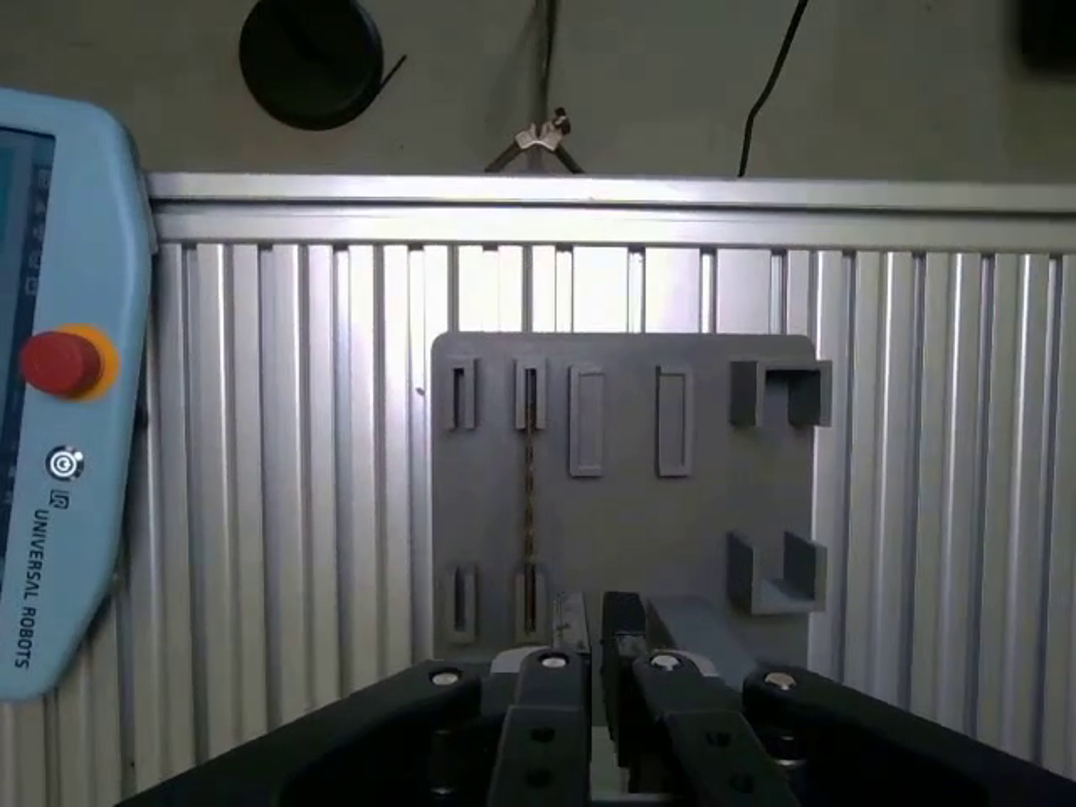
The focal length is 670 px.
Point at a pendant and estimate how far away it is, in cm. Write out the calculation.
Position in the image: (51, 422)
Endpoints: (78, 101), (78, 644)
Apparent size = 644 − 101 = 543 px
Physical size ≈ 26.5 cm
Distance from the camera = focal length × physical size ÷ apparent size = 670 × 26.5 ÷ 543 = 32.7 cm
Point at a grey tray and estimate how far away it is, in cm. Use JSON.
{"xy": [622, 538], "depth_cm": 36.0}
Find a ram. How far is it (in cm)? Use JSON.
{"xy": [530, 488], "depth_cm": 35.4}
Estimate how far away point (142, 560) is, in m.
0.355
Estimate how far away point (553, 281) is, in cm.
35.8
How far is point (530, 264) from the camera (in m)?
0.358
